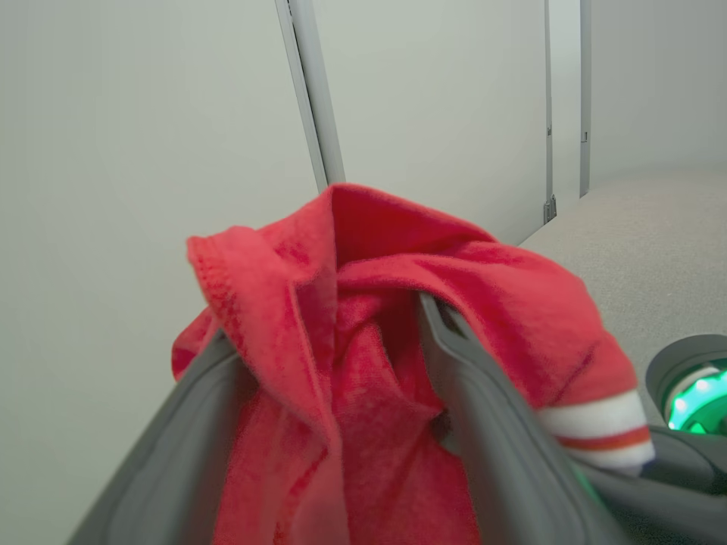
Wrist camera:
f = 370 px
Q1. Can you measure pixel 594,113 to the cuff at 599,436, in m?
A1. distance from pixel 594,113 to the cuff at 599,436 is roughly 1.375 m

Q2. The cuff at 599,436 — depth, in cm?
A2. The cuff at 599,436 appears at a camera distance of 9.3 cm.

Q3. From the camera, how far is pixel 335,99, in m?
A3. Pixel 335,99 sits 0.672 m from the camera.

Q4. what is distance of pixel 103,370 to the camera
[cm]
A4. From the viewpoint of this photo, pixel 103,370 is 47.4 cm away.

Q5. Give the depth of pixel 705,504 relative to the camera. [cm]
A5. Relative to the camera, pixel 705,504 sits at a depth of 8.1 cm.

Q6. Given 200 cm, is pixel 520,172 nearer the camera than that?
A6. Yes.

